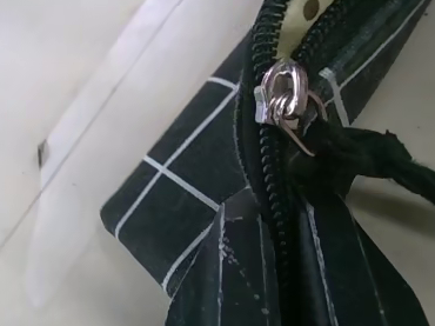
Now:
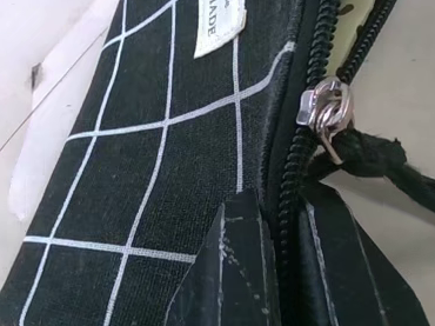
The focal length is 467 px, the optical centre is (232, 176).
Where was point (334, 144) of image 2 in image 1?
on the gripper
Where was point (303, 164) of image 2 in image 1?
on the gripper
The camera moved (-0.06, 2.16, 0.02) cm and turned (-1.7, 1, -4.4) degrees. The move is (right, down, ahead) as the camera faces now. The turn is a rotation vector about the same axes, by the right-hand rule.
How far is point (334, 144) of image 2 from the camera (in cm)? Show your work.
Same point in image 1: it moves with the camera, so can't triangulate
Depth by eye ≈ 7.9 cm
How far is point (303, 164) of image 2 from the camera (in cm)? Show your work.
Same point in image 1: it moves with the camera, so can't triangulate
Depth by eye ≈ 8.0 cm
